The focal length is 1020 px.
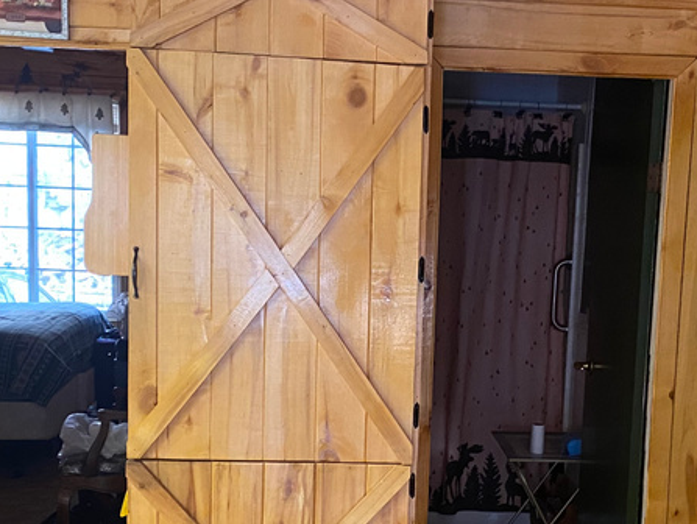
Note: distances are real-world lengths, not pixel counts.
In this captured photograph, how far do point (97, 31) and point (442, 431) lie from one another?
257cm

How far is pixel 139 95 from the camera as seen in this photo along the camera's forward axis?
2.77 m

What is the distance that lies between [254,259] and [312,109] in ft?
1.39

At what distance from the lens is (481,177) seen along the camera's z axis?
15.8 feet

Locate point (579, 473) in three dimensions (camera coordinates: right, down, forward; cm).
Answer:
(95, 87, 408)

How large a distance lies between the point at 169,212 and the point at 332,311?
0.49 meters

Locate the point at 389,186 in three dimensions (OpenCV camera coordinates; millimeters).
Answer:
(114, -201, 2779)

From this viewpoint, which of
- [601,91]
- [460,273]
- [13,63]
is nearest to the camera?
[601,91]

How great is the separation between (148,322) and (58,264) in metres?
5.94

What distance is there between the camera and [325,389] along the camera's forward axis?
2.78 metres

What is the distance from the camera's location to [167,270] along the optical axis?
109 inches

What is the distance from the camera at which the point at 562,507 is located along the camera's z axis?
4.42m

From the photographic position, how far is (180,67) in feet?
9.08

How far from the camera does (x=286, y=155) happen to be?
9.09 feet

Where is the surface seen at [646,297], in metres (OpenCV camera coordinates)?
(0.97, 0.11, 3.21)

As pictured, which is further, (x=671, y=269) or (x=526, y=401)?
(x=526, y=401)

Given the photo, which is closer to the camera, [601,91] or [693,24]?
[693,24]

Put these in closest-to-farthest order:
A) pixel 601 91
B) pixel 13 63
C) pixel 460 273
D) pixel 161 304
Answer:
pixel 161 304
pixel 601 91
pixel 460 273
pixel 13 63

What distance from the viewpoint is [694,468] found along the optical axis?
316 centimetres

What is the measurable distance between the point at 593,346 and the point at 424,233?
1207 mm

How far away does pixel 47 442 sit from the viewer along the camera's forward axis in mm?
6200

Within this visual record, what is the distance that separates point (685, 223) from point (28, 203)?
6361 millimetres

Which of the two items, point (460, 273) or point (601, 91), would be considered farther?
point (460, 273)
